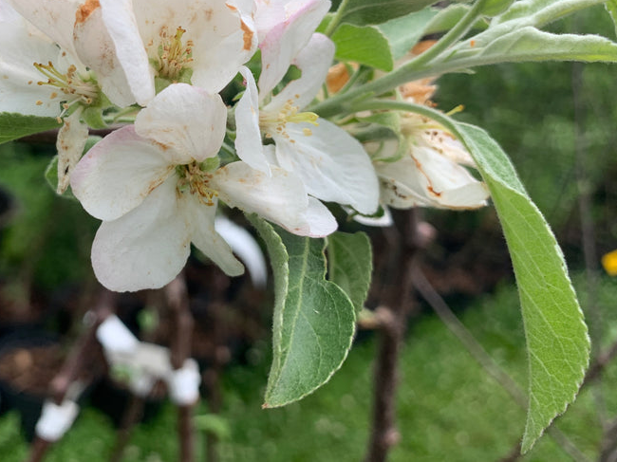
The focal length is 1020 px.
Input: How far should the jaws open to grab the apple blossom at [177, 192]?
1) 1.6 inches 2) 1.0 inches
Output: 1)
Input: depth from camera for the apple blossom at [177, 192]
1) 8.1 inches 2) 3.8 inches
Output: 1)
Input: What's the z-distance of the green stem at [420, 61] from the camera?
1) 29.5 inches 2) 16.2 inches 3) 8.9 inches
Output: 3)
